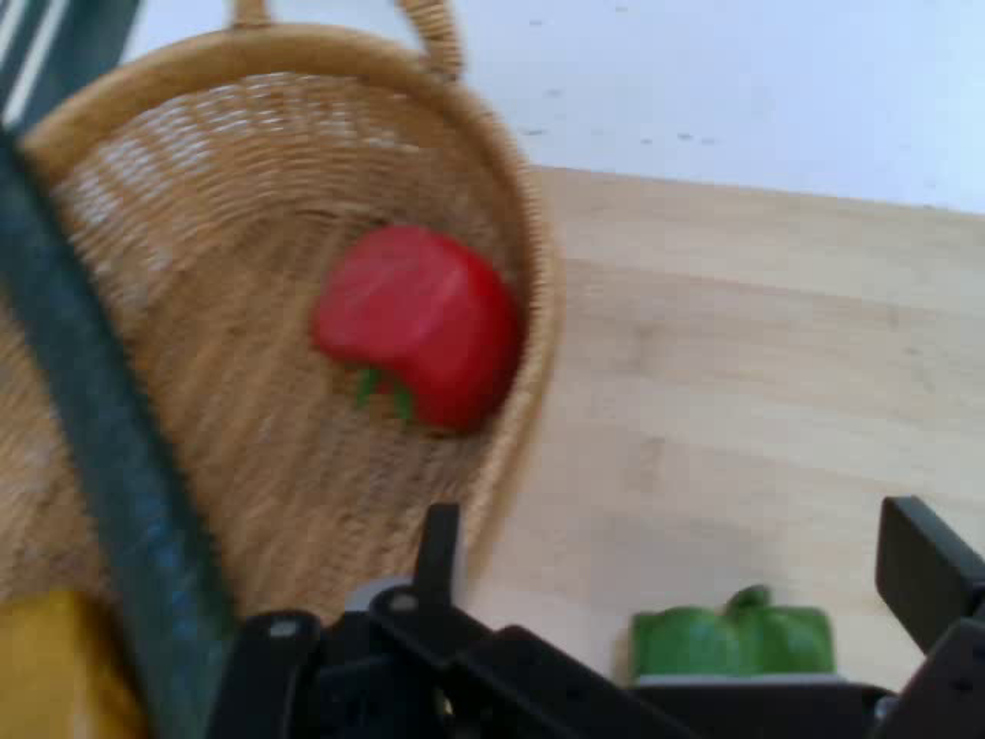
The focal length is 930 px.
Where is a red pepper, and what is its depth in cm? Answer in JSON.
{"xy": [414, 324], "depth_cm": 32.8}
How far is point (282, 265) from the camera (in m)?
0.430
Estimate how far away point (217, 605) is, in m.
0.341
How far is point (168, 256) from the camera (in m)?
0.439
